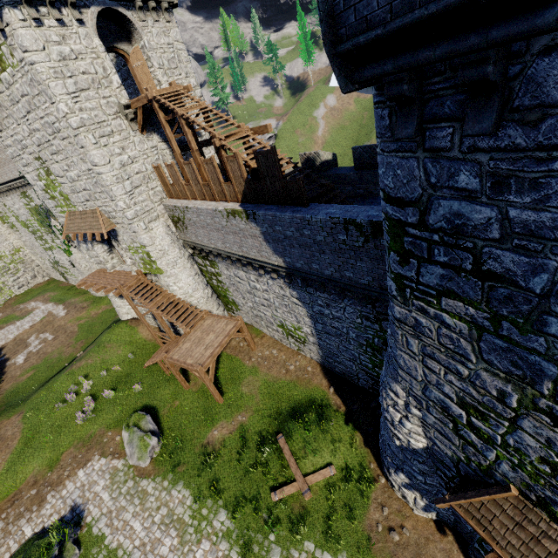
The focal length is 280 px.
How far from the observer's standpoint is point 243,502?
12383mm

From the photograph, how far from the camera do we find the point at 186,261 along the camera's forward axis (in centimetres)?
1909

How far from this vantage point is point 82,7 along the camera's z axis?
13656 mm

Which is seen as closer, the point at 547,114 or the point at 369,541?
the point at 547,114

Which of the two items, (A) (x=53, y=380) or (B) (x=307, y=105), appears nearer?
(A) (x=53, y=380)

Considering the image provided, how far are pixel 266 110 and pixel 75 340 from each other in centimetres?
7239

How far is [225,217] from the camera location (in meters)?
13.5

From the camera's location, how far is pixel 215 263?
18906 millimetres

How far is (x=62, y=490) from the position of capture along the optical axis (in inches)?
598

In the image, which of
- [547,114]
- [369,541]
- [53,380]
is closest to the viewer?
[547,114]

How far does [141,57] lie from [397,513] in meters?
26.4

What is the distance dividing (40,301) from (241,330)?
32.5 m

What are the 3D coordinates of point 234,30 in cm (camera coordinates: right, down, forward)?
(-1235, -6824, 7675)

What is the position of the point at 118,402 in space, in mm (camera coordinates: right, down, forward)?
(-10973, 8415, 19031)

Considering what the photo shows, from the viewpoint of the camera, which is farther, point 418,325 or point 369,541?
point 369,541

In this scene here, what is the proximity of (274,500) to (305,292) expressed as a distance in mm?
9107

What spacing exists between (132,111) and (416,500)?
22704 mm

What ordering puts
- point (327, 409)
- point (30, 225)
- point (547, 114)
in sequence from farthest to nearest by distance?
point (30, 225) → point (327, 409) → point (547, 114)

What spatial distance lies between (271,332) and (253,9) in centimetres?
9593

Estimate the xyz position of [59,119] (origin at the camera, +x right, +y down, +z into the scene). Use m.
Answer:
(-11.02, -8.04, 14.02)

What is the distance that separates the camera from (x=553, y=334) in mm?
3885

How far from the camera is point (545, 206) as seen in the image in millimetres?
3256

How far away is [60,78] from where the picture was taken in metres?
13.1
